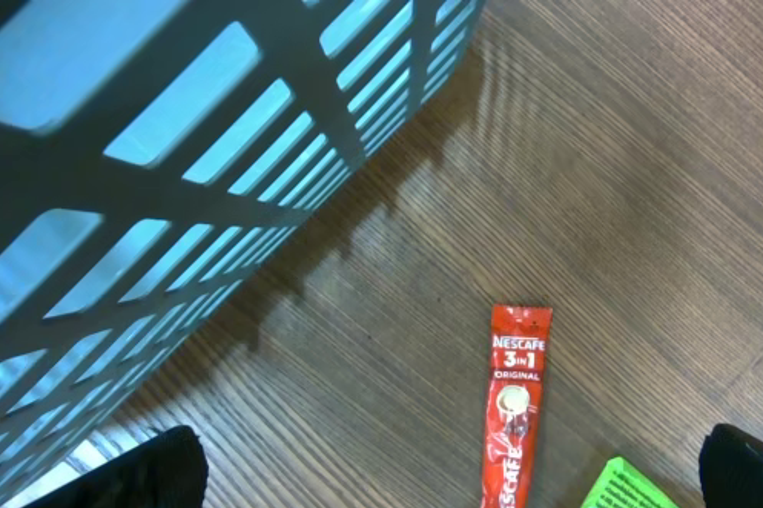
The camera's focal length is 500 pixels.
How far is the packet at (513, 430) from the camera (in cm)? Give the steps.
Actual span ≈ 2.9 cm
Edges: (485, 428), (536, 432)
Span in pixels = √((536 - 485)² + (432 - 428)²) = 51 px
Depth = focal length · actual span / span in pixels = 500 · 2.9 / 51 = 28.4 cm
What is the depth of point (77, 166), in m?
0.083
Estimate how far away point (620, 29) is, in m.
0.294
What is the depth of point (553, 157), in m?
0.293
